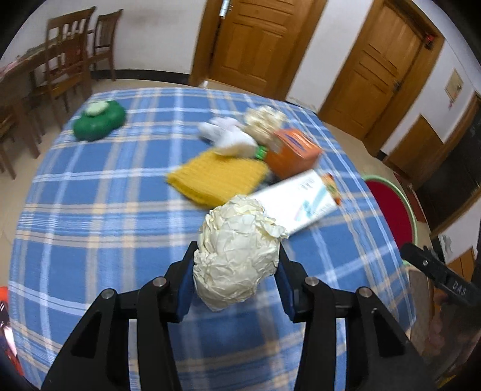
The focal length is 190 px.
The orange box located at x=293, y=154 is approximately 2.1 in in width.
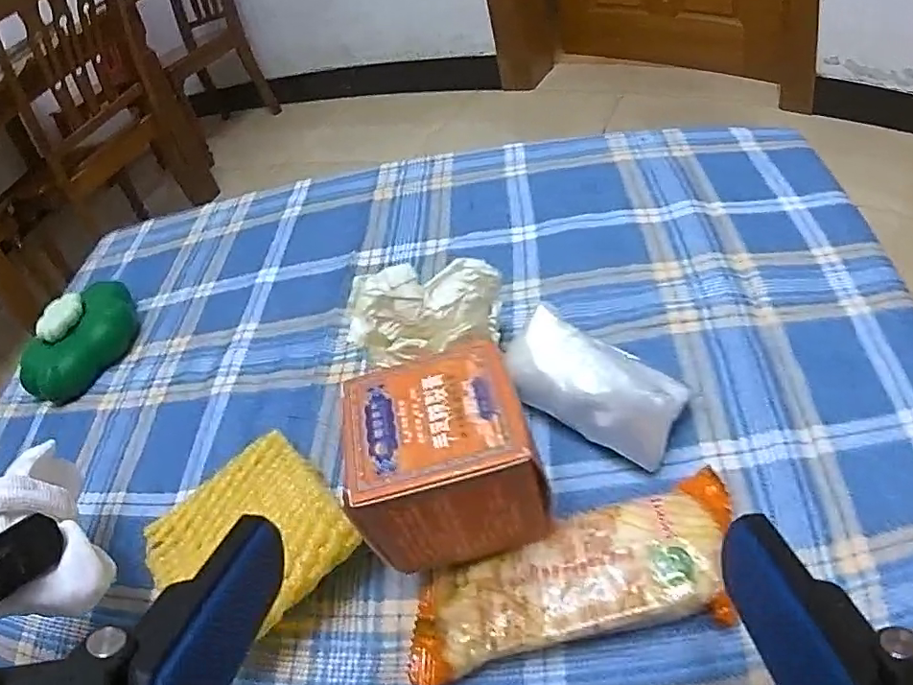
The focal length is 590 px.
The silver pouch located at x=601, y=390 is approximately 1.3 in in width.
